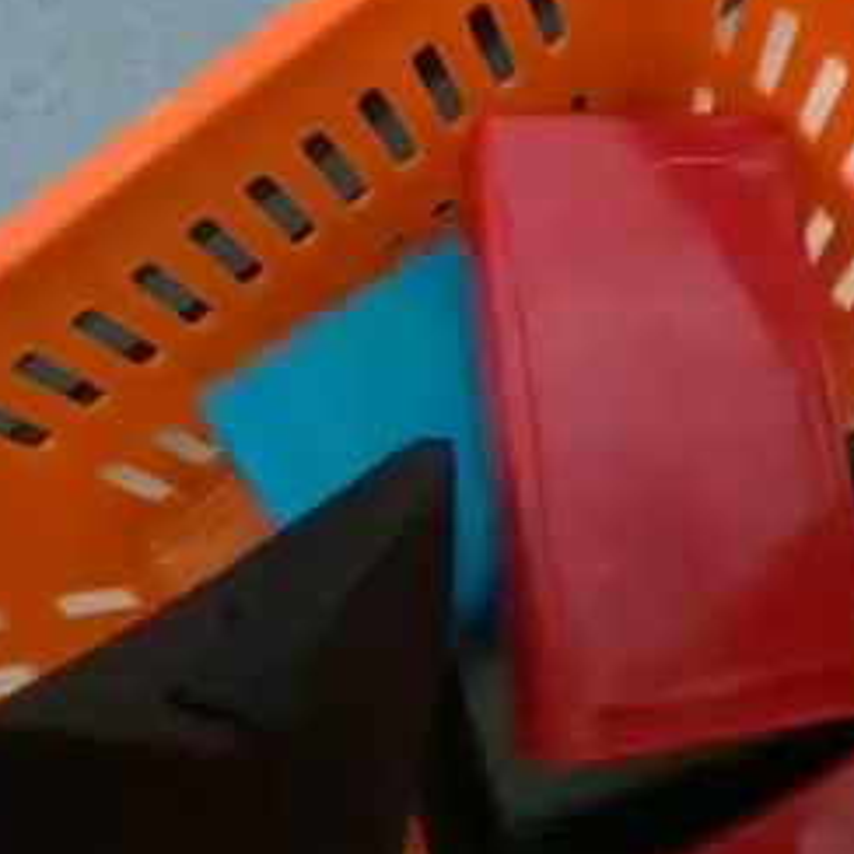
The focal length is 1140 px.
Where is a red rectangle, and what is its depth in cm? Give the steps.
Location: (659, 428)
Edge pixels: (620, 118), (709, 741)
Size in the image = sqrt((709 - 620)^2 + (741 - 118)^2) = 629 px
Real size: about 5.9 cm
Distance = focal length * real size / size in the image = 1140 * 5.9 / 629 = 10.7 cm
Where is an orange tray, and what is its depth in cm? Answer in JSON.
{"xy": [85, 344], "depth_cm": 11.0}
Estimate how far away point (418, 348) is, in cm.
11.8
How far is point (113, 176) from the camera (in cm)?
9.8
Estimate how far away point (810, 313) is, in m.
0.11
